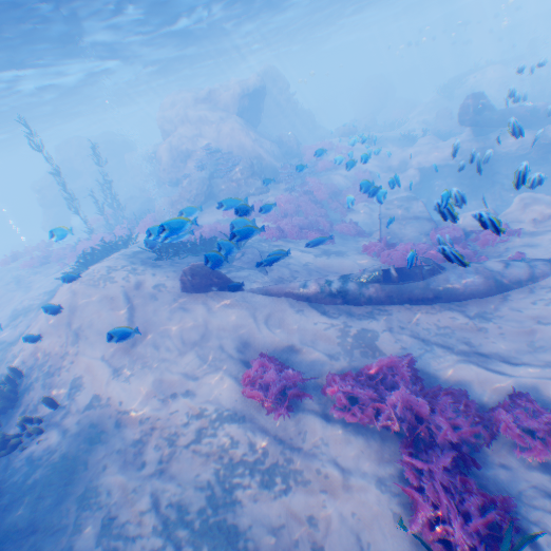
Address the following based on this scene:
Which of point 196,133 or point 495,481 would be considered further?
point 196,133

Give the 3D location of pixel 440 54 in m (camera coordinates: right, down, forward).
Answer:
(25.83, -34.67, 51.25)

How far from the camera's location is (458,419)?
6107mm

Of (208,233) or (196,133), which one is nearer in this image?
(208,233)

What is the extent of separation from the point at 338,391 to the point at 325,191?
572 inches

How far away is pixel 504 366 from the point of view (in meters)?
7.18

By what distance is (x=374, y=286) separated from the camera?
9519 mm

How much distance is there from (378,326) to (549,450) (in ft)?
13.1

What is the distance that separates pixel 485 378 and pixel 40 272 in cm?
2365

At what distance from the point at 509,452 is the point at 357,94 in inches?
2087

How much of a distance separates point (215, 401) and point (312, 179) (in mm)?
15049

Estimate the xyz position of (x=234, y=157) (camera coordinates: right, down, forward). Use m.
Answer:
(-2.57, -7.48, 20.98)

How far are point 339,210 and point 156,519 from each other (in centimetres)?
1574

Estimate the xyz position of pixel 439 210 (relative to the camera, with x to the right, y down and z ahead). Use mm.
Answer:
(3285, -1316, 6716)

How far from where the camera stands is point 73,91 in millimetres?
28377

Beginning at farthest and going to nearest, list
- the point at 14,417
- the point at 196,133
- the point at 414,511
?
1. the point at 196,133
2. the point at 14,417
3. the point at 414,511

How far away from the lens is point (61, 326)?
32.7 ft

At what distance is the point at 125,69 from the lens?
27025 mm

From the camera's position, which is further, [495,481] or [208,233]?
[208,233]

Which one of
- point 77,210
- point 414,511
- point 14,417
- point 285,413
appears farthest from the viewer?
point 77,210

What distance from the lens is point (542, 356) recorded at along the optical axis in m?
7.11

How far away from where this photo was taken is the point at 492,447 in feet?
19.3

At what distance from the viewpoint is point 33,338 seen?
8922 mm
